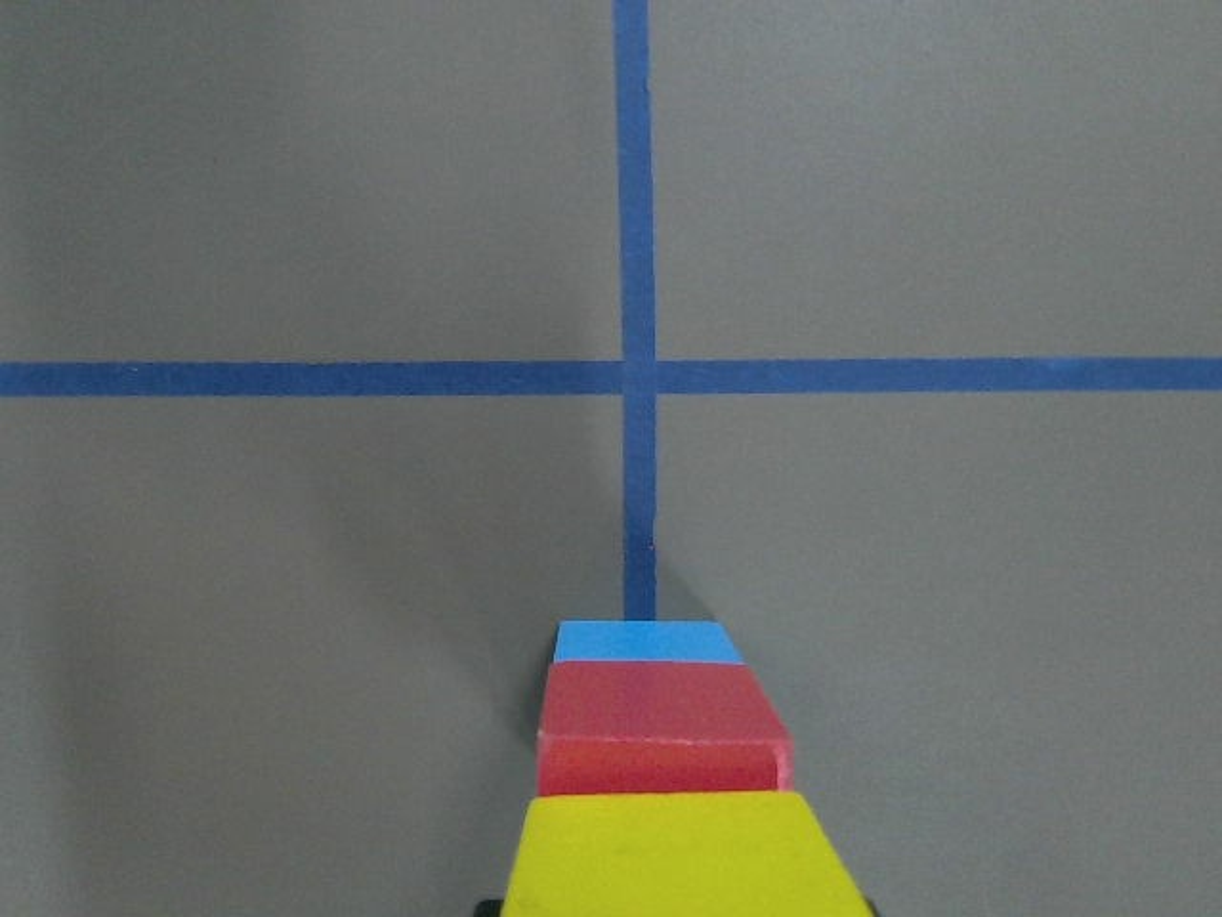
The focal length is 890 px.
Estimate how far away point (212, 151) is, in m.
0.254
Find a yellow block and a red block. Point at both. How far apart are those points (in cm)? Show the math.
Yellow block: at (625, 854), depth ≈ 14.7 cm
Red block: at (631, 726), depth ≈ 18.0 cm
Difference in the image plane ≈ 1.1 cm
Depth difference = 18.0 - 14.7 = 3.3 cm
Distance = √(difference in the image plane² + depth difference²) = √(1.1² + 3.3²) = 3.5 cm
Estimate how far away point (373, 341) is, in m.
0.260
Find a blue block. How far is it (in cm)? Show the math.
Location: (587, 640)
Edges: (558, 641), (732, 642)
Apparent size = √((732 - 558)² + (642 - 641)²) = 174 px
True size ≈ 4.7 cm
Distance from the camera = focal length × true size / apparent size = 890 × 4.7 / 174 = 24.0 cm
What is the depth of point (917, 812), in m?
0.275
